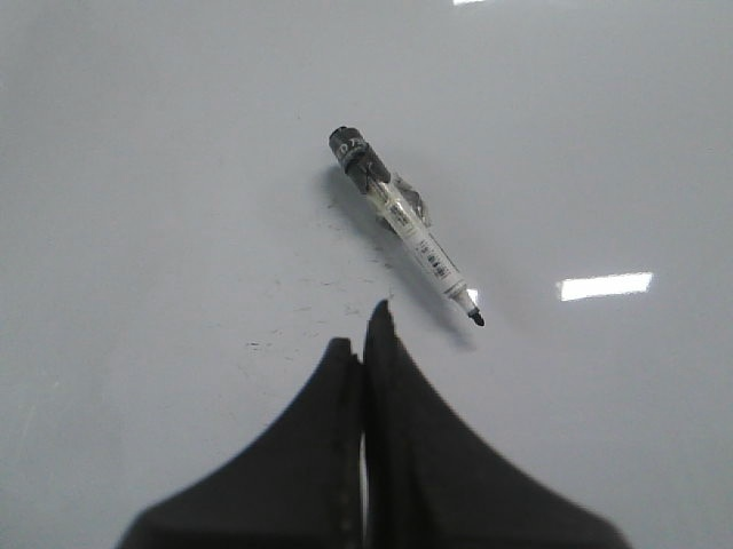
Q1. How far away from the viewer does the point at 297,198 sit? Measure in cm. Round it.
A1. About 35 centimetres

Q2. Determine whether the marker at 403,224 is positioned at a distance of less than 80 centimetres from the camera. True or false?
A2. True

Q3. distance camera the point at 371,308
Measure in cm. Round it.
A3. About 33 centimetres

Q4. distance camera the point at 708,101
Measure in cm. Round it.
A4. About 33 centimetres

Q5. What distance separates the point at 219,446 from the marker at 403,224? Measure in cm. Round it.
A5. About 17 centimetres

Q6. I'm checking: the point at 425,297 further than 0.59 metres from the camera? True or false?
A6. False

